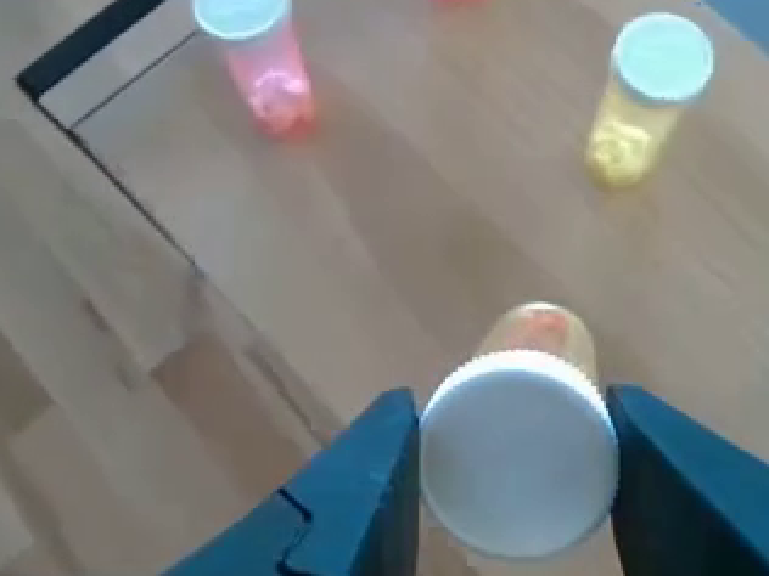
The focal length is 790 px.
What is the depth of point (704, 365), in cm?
25.3
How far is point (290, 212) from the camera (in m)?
0.264
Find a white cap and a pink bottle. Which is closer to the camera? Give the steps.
White cap: pixel (517, 426), depth ≈ 9.9 cm
Pink bottle: pixel (242, 1), depth ≈ 21.5 cm
Compare the depths: 9.9 < 21.5
Closer: white cap
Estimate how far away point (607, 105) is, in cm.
23.5
